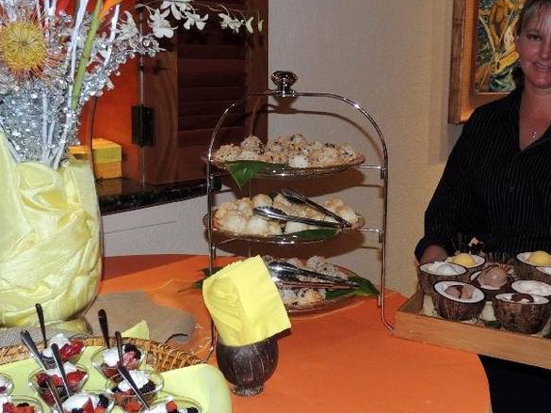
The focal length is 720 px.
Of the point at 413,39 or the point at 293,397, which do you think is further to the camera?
the point at 413,39

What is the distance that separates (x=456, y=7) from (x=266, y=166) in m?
2.51

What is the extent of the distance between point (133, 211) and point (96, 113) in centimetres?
46

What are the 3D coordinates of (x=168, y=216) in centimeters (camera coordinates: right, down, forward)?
(-40, 4, 266)

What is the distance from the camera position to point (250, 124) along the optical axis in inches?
109

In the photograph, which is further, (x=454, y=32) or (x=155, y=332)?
(x=454, y=32)

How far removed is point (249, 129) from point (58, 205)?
4.98 ft

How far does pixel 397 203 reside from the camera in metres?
3.67

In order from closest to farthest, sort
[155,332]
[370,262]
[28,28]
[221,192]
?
[28,28]
[155,332]
[221,192]
[370,262]

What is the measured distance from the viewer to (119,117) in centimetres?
267

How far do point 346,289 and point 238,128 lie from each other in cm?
124

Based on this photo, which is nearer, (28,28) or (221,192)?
(28,28)

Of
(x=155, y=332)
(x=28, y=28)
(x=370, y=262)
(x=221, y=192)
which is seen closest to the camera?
(x=28, y=28)

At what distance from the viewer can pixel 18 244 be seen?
4.18 feet

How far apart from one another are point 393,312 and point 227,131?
4.16 feet

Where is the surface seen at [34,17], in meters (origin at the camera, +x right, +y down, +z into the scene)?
(-0.42, -0.33, 1.26)

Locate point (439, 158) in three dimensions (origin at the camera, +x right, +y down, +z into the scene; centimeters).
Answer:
(89, -26, 392)

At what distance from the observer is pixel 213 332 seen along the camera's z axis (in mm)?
1381

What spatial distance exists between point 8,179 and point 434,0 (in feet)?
9.54

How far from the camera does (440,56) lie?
12.4 feet

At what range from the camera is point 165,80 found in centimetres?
252

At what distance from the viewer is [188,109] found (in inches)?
101

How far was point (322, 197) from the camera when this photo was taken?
125 inches
